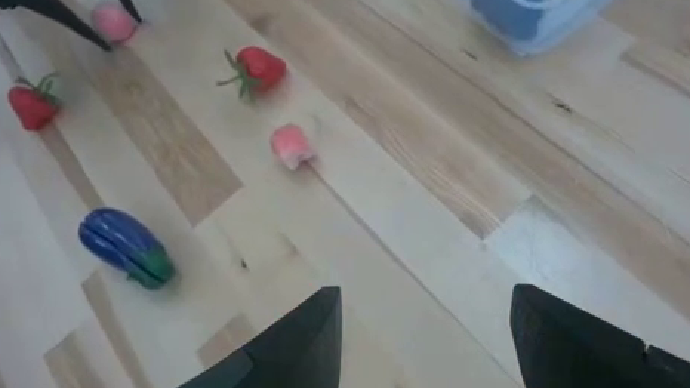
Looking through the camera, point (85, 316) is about 0.338 meters away.
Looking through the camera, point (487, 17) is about 0.326 meters away.
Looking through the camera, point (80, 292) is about 0.348 meters away.
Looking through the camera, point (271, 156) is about 0.353 meters away.
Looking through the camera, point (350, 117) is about 0.348 meters away.
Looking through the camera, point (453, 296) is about 0.274 meters away.
